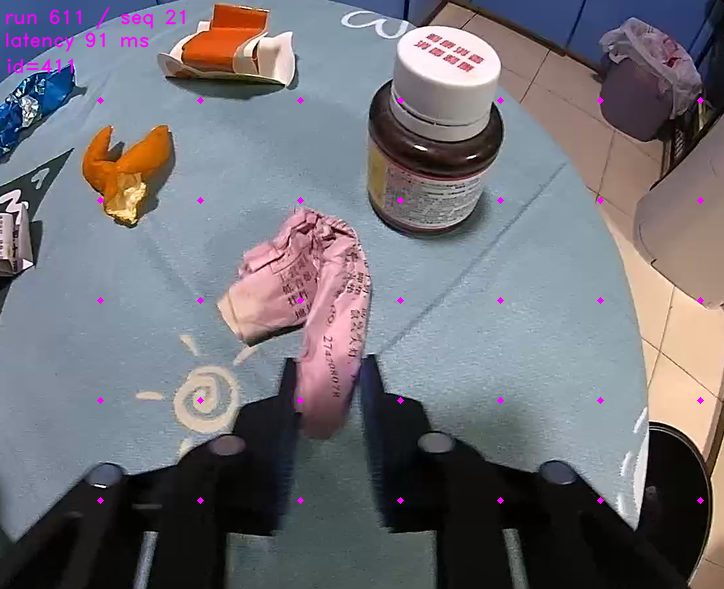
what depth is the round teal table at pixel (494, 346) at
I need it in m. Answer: 0.14 metres
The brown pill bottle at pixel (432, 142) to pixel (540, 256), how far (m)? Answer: 0.07 metres
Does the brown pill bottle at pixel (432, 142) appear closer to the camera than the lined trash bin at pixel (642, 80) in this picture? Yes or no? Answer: yes
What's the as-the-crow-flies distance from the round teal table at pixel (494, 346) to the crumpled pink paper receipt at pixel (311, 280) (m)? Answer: 0.07 metres
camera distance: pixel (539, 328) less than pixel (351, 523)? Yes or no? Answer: no
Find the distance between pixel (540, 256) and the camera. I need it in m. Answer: 0.15 metres
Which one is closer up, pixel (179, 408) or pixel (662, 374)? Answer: pixel (179, 408)
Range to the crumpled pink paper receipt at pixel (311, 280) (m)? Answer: 0.13 metres
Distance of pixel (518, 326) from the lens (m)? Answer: 0.14 metres
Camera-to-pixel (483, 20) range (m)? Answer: 1.14 metres
